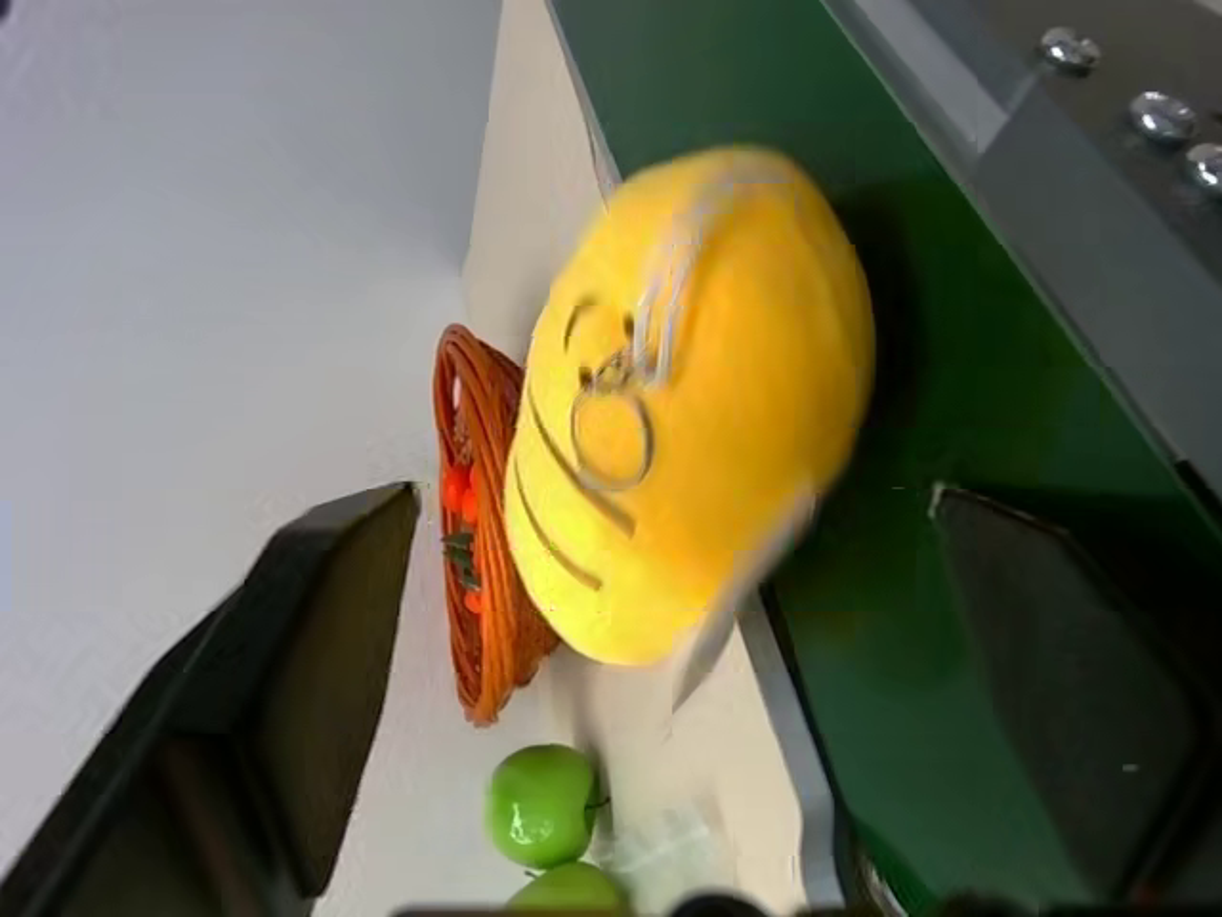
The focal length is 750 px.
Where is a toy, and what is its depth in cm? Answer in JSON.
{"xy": [701, 358], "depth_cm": 10.6}
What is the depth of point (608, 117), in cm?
23.2
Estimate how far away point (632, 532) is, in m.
0.122
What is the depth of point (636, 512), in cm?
12.1
